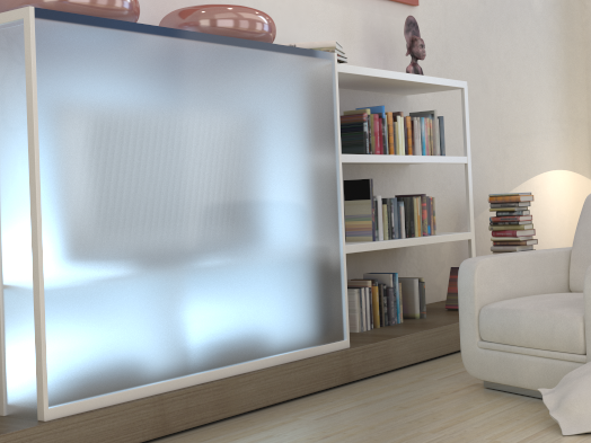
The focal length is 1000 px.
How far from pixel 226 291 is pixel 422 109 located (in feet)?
9.19

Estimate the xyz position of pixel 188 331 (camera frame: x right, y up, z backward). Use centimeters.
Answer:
(-41, -43, -398)

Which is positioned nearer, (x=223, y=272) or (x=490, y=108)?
(x=223, y=272)

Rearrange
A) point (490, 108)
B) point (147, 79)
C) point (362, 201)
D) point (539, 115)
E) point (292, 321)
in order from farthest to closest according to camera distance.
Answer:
point (539, 115), point (490, 108), point (362, 201), point (292, 321), point (147, 79)

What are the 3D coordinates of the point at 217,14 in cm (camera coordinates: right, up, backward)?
(-34, 90, -434)

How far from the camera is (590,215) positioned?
459 cm

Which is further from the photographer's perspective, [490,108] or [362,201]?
[490,108]

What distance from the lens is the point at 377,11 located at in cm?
614

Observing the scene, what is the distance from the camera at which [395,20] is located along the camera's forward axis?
20.6 ft

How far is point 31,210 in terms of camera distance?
3485 millimetres

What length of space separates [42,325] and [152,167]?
28.8 inches

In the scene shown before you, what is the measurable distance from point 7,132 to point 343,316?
1830 mm

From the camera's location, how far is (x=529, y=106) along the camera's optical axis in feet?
25.1

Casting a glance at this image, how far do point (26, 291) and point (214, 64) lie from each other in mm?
1199

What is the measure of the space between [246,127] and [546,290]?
1.58 metres

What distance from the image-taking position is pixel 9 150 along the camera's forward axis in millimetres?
3565

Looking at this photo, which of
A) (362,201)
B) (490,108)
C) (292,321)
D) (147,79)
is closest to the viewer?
(147,79)

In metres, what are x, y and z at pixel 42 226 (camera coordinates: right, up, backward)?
(-0.85, -0.01, -3.48)

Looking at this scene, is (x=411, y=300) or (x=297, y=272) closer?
(x=297, y=272)

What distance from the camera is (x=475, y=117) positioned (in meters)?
7.01

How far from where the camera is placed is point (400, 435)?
11.9 ft

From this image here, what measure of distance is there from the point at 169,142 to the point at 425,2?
3179mm

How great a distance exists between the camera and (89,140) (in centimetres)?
363
